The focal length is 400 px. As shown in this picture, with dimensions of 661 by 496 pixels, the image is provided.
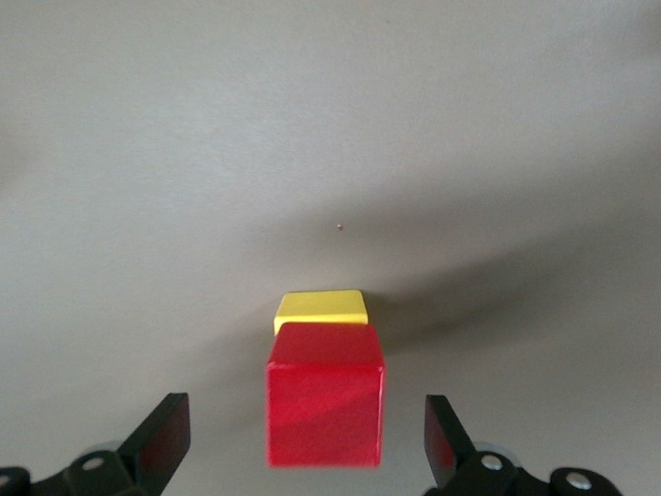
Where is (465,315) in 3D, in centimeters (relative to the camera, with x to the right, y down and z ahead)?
(8.7, 4.2, 26.4)

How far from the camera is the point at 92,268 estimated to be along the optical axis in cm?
25.5

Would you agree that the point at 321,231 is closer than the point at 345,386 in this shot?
No

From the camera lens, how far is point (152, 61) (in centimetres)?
23.3

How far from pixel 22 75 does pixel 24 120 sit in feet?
0.082

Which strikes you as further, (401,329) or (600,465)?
(600,465)

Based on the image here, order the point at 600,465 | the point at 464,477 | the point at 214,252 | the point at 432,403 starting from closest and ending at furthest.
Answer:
the point at 464,477 → the point at 432,403 → the point at 214,252 → the point at 600,465

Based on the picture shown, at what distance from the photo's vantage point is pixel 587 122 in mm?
243

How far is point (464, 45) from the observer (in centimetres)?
23.3

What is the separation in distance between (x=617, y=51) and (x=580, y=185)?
0.079 metres

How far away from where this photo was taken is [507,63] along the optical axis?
0.236 metres

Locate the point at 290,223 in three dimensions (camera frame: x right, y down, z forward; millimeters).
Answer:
(-27, -18, 251)

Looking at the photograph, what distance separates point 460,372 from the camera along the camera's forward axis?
0.891 feet

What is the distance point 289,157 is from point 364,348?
0.414 ft

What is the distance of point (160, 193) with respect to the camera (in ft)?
0.809

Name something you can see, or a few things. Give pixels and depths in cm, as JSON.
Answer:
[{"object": "red block", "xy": [326, 398], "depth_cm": 16.6}]

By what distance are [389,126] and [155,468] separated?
0.206 metres

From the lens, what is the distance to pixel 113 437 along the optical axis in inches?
10.87
